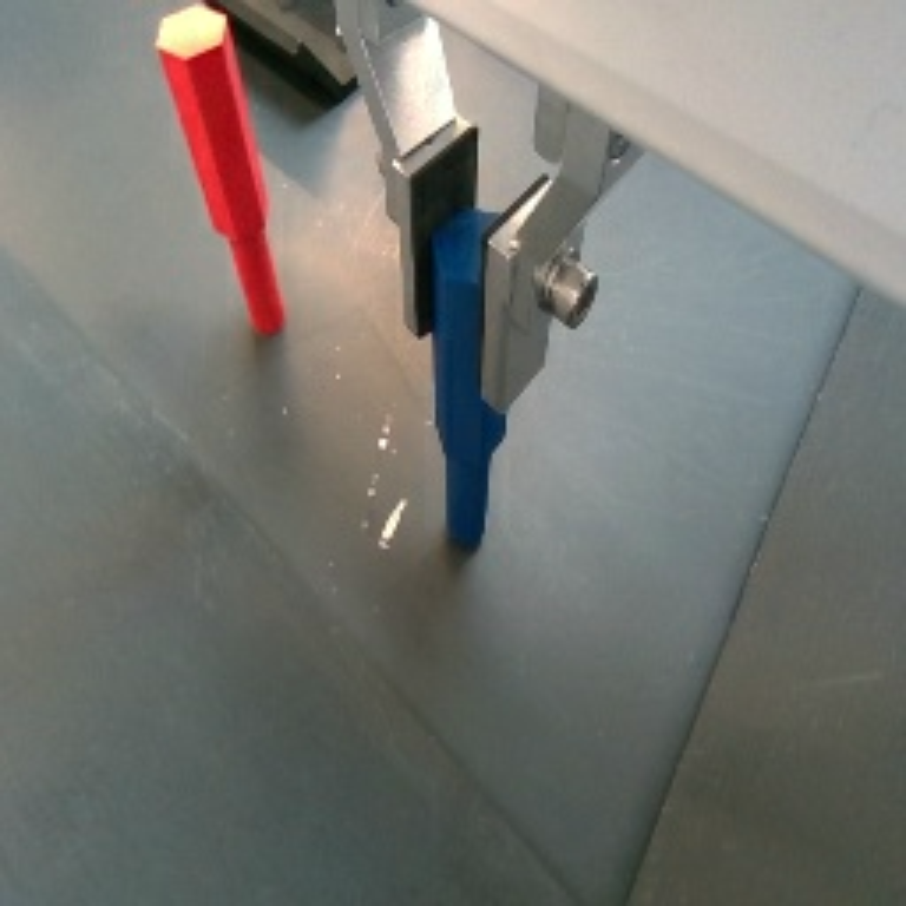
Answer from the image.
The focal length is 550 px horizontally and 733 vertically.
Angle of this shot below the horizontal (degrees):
59°
